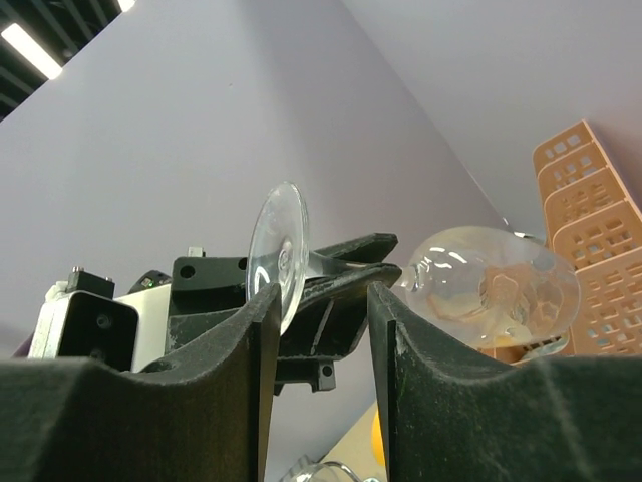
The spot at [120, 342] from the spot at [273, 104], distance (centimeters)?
Best guess: 68.1 cm.
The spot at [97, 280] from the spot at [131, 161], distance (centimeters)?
Best guess: 62.7 cm.
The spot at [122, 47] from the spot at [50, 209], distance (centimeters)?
Best guess: 33.1 cm.
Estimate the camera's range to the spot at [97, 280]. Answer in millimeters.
Looks like 209 mm.
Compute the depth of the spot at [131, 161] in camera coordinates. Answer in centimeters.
Roughly 75.3 cm from the viewpoint.
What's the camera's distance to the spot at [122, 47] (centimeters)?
The camera is 72.6 cm from the spot at [122, 47].
